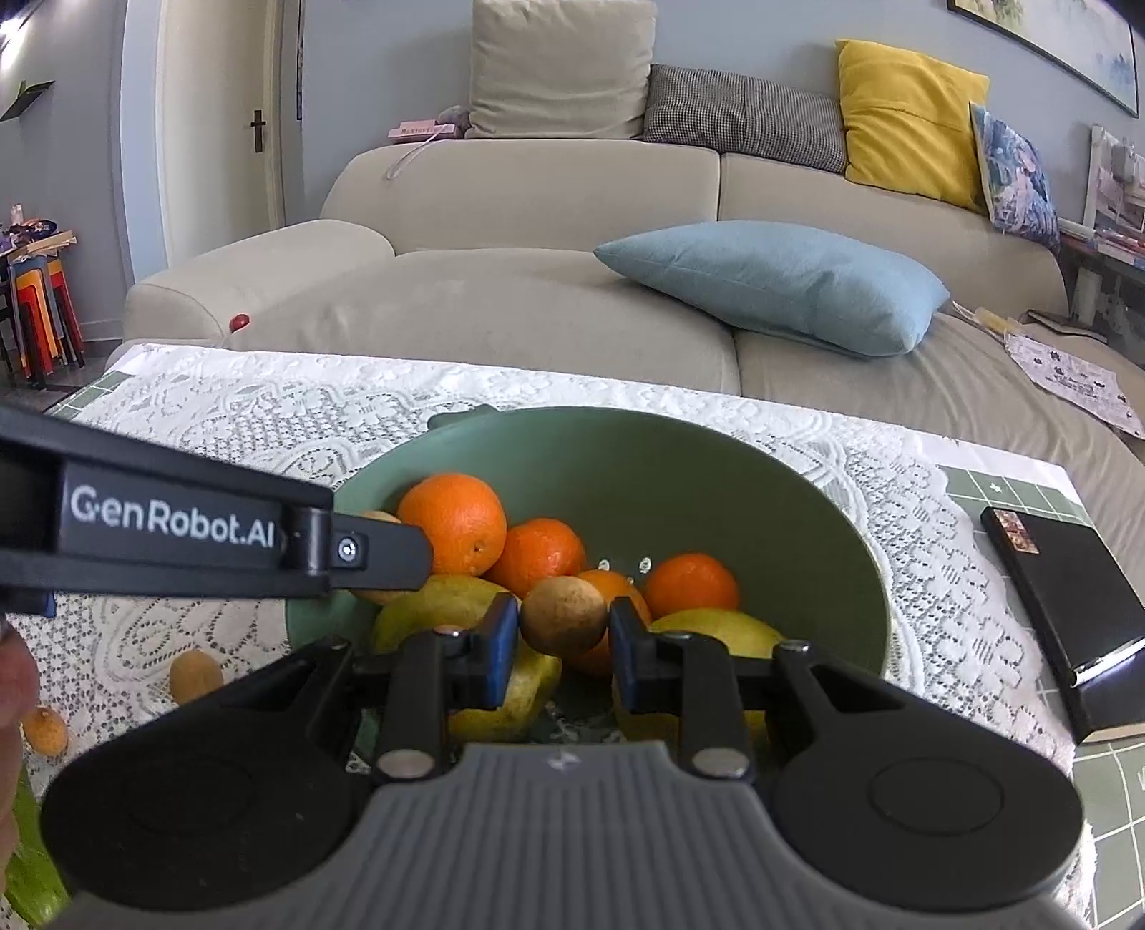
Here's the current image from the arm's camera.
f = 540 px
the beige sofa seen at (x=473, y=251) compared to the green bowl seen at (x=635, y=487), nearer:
green bowl
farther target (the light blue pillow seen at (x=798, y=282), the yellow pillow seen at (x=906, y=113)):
yellow pillow
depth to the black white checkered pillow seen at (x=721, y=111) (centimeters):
97.6
